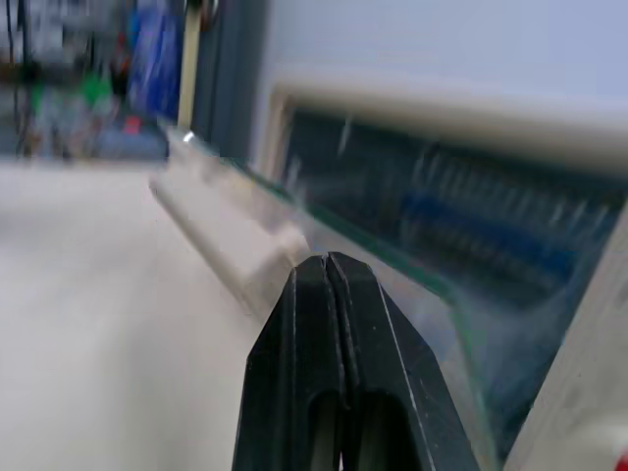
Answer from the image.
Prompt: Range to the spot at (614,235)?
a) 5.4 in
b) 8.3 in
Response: a

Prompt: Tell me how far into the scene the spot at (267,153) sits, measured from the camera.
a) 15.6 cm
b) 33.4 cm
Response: b

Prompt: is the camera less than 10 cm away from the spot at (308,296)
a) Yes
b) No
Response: a

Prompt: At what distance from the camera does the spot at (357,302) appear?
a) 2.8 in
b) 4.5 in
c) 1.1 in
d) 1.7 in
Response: a

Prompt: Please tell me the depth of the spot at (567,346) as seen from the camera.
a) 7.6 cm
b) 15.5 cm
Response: b

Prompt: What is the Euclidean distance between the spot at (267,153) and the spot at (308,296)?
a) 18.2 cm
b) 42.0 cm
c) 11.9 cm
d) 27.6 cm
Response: d

